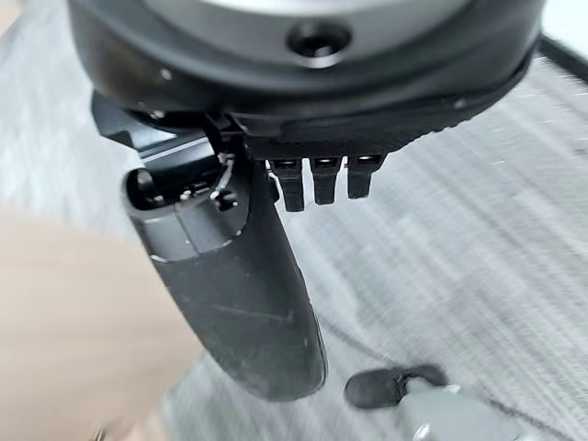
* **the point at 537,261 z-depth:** 49.9 cm
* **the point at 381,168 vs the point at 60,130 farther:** The point at 60,130
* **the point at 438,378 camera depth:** 49.9 cm
